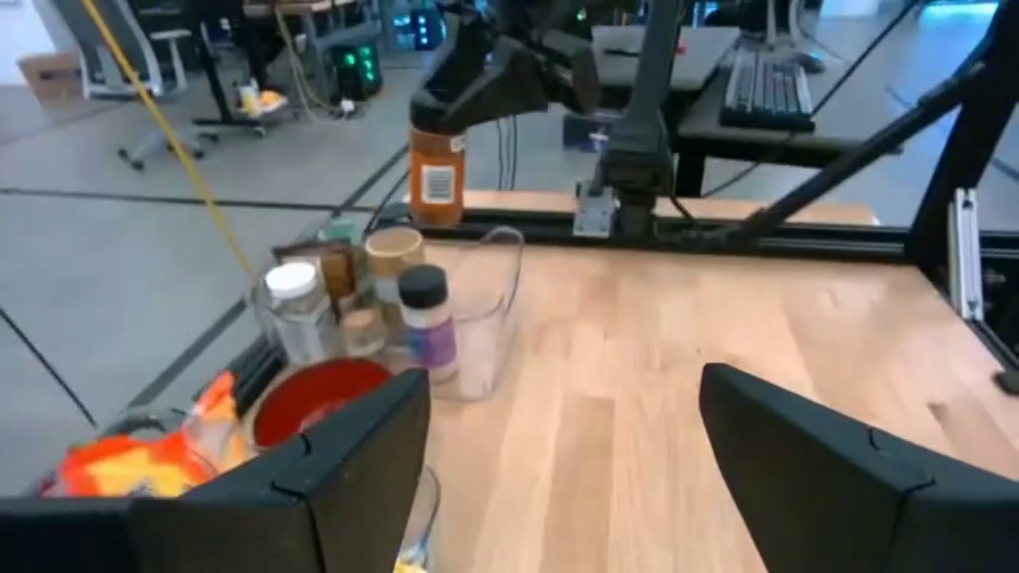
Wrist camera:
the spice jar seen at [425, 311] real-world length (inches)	4.6
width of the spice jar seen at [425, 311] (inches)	1.7
